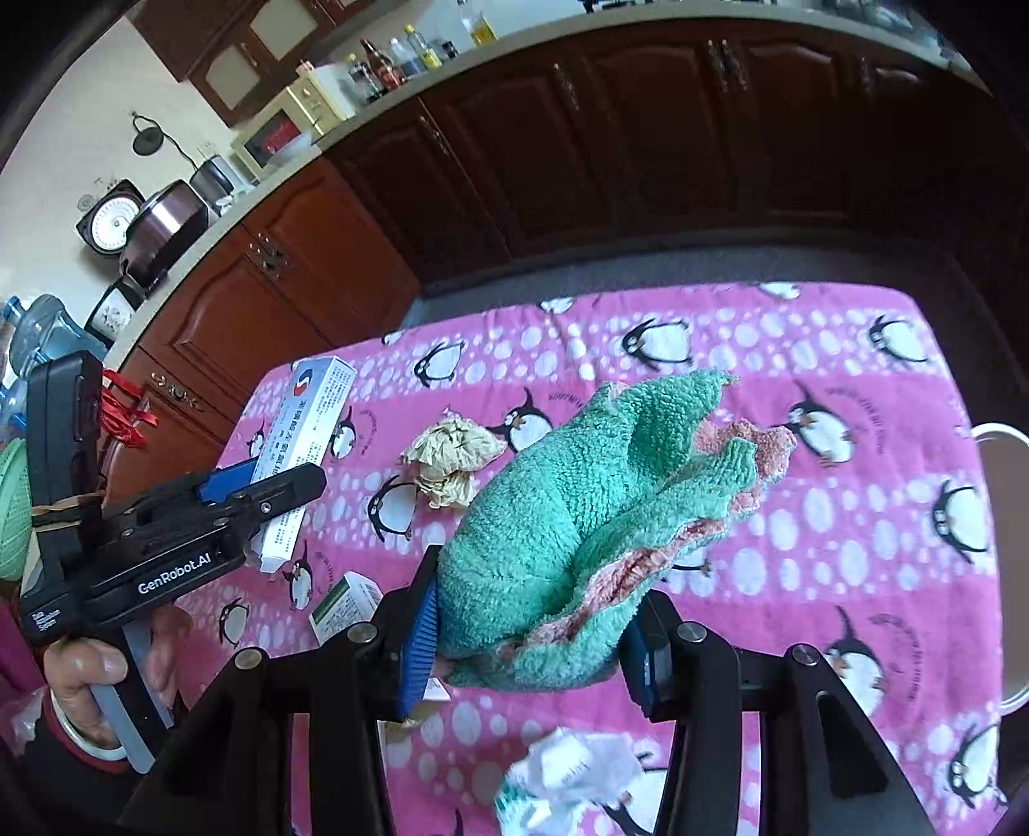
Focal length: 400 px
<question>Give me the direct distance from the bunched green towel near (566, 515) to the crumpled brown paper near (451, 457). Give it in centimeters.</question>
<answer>Looks like 15.3 centimetres.</answer>
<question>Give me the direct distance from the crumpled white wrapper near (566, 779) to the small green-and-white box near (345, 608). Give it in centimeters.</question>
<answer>Looks like 16.5 centimetres.</answer>
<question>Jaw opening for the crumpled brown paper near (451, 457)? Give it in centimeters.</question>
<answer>Close to 4.8 centimetres.</answer>
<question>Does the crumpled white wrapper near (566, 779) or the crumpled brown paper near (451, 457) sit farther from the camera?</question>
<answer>The crumpled brown paper is farther.</answer>
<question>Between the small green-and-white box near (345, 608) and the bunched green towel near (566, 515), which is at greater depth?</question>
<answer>The small green-and-white box is more distant.</answer>
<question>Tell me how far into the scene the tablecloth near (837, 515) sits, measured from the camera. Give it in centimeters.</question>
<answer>The depth is 15.8 centimetres.</answer>
